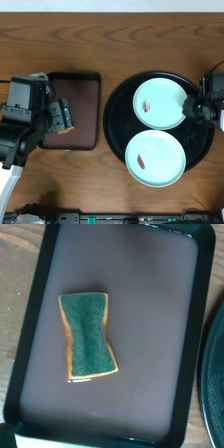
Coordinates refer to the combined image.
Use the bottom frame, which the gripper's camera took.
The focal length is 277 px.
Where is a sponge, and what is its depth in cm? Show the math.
Position in the image: (89, 336)
Opposite edges: (83, 292), (93, 377)
Size in pixels = √((93 − 83)² + (377 − 292)²) = 86 px
Actual size ≈ 9.3 cm
Depth = focal length × actual size / size in pixels = 277 × 9.3 / 86 = 30.0 cm
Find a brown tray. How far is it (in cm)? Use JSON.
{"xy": [42, 316], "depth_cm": 31.5}
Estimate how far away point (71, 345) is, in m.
0.300
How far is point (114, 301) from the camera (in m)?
0.328
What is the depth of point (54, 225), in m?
0.318
